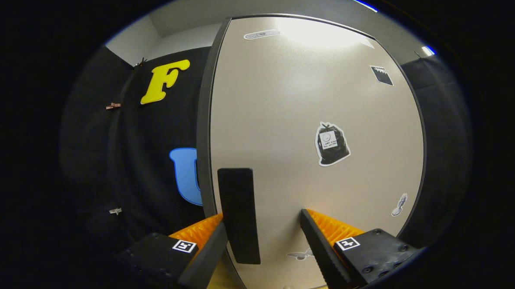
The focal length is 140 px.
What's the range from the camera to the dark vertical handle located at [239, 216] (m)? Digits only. 0.110
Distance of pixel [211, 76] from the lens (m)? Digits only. 0.154
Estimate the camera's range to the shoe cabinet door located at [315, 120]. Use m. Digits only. 0.150
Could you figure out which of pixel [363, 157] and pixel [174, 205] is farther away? pixel [174, 205]
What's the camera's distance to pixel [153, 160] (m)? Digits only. 0.535
